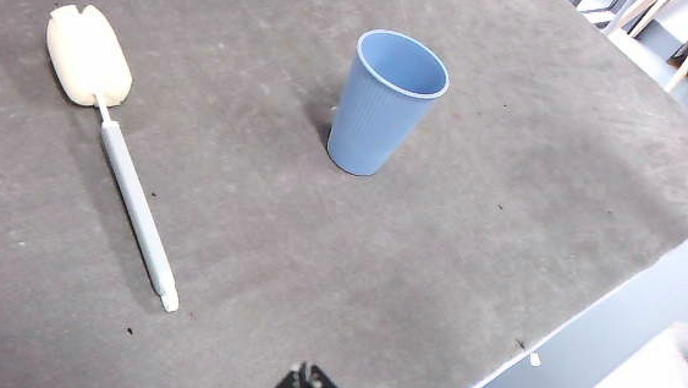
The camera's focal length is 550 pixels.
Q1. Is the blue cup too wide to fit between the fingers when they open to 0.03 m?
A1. Yes.

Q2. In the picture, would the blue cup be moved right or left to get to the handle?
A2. Left.

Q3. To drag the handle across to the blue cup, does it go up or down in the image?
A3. Up.

